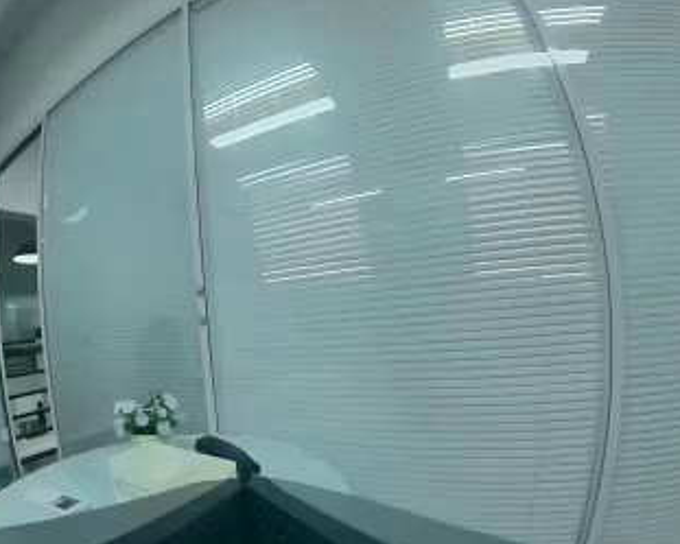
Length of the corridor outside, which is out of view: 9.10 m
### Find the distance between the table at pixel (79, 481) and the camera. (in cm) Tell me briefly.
Somewhere near 51.2 centimeters.

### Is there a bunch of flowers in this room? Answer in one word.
Yes

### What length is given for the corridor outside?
9.10 m

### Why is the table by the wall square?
The table isn't square; it has a rounded edge.

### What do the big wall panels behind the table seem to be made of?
They seem to be made of glass, with slatted blinds behind it.

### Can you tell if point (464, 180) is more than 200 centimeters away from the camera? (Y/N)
N

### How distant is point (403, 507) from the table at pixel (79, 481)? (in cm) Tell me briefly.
Straight line: 84.0 centimeters.

